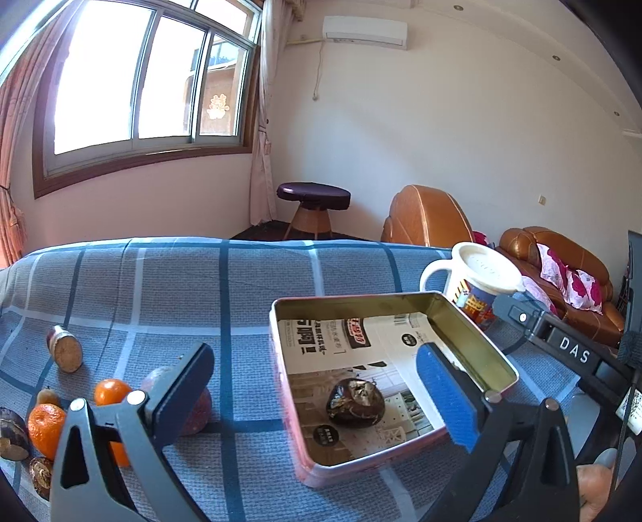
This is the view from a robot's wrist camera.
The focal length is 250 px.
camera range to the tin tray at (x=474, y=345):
213 millimeters
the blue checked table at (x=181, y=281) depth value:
241 millimeters
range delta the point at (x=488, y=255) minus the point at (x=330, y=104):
-1646 millimeters
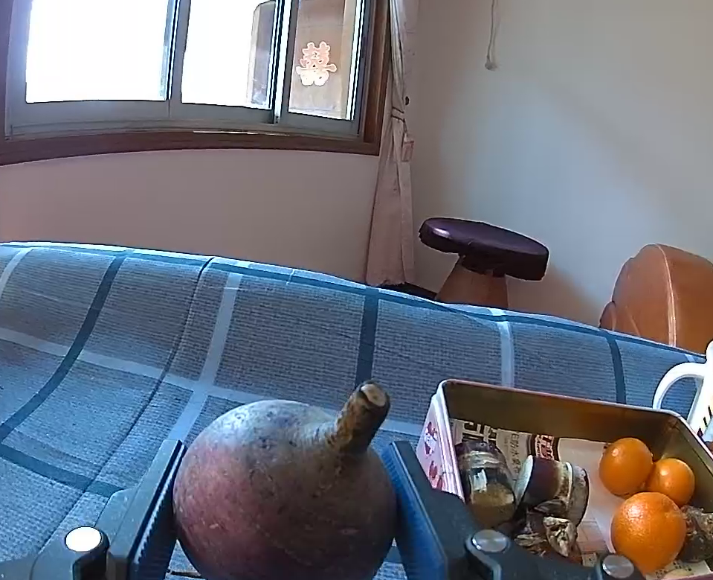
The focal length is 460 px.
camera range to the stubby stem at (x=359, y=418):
81 millimeters
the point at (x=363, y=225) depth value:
2384 millimeters
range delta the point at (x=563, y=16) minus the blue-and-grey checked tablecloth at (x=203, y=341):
1602 millimeters
